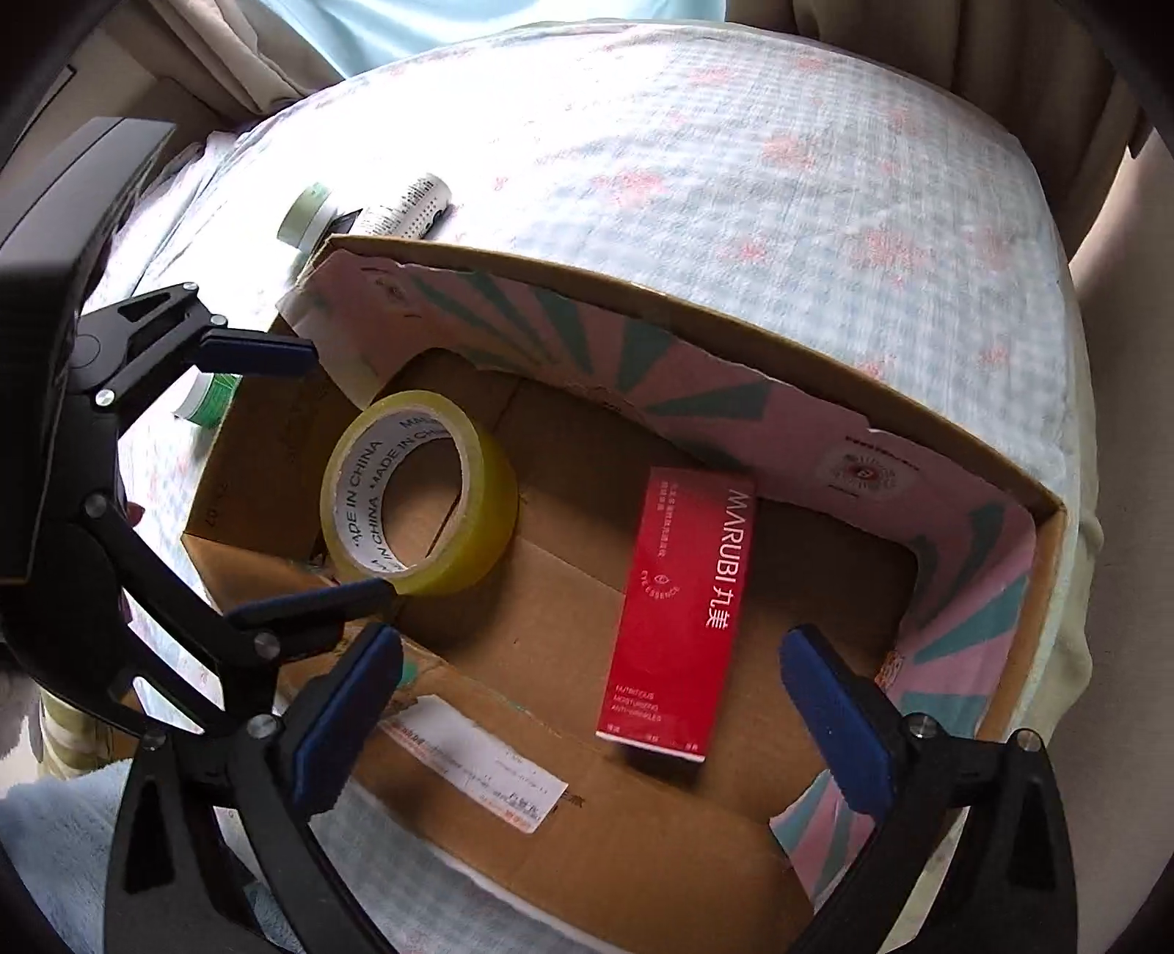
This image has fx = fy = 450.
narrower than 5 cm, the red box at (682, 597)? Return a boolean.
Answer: True
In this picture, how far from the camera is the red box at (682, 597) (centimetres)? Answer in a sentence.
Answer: The estimated depth of the red box at (682, 597) from the camera is 15.2 cm.
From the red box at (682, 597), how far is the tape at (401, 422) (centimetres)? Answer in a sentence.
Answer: Between the red box at (682, 597) and the tape at (401, 422), the distance is 15.8 cm.
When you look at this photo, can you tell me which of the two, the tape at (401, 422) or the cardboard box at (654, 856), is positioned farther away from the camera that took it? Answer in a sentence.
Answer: Of the pair the tape at (401, 422) and the cardboard box at (654, 856), the one farther out is the tape.
